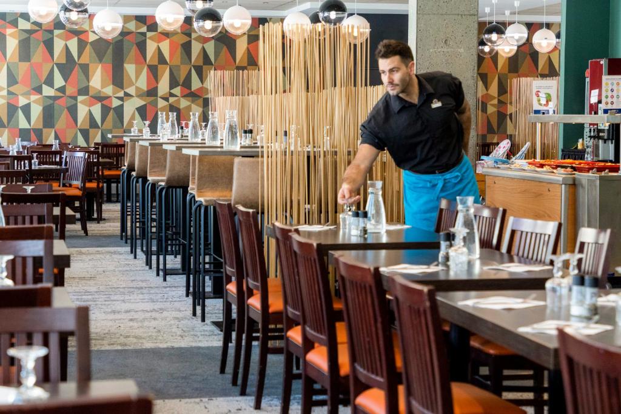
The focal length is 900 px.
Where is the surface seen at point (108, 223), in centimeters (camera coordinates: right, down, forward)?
(-276, 22, 1234)

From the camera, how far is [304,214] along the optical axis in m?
5.50

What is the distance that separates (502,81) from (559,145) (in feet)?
24.1

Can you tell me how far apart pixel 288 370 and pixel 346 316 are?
3.59 ft

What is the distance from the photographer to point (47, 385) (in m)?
1.76

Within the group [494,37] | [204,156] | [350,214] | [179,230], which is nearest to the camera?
[350,214]

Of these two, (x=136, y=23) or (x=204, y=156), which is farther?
(x=136, y=23)

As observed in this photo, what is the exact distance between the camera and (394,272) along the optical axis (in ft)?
10.9

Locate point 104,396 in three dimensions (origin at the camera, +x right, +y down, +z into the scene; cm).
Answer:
(-30, 28, 132)

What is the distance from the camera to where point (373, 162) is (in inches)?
205

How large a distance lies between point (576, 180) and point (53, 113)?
13.0m

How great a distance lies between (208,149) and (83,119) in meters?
11.2

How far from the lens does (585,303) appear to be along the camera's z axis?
251cm

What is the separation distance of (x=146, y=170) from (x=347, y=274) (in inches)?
267

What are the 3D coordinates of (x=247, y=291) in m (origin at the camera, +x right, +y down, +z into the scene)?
(-0.32, 0.43, 4.57)

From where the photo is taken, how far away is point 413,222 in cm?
530

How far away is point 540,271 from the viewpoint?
11.1 ft

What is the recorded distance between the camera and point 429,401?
7.91 ft

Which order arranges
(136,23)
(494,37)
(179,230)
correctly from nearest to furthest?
1. (179,230)
2. (494,37)
3. (136,23)

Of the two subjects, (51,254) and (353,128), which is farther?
(353,128)

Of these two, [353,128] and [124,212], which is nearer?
[353,128]

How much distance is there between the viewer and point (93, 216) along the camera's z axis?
12.8 m

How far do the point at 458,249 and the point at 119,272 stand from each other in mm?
5459
